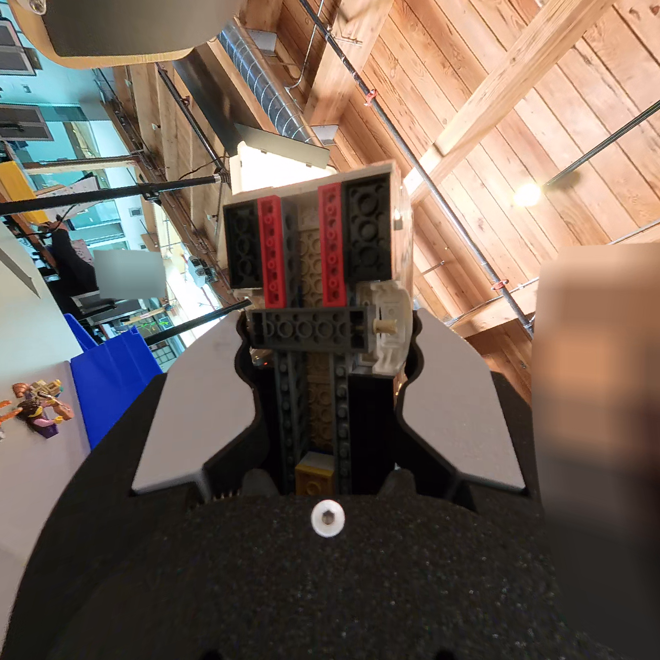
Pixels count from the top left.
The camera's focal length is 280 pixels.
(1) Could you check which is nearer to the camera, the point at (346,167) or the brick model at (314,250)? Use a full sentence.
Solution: Looking at the point at (346,167) and the brick model at (314,250), the camera sits closer to the brick model at (314,250).
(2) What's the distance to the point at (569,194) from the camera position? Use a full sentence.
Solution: The distance between the lens and the point at (569,194) is 1.83 metres.
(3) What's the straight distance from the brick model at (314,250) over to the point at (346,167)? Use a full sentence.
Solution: The vector from the brick model at (314,250) to the point at (346,167) has a length of 3.41 metres.
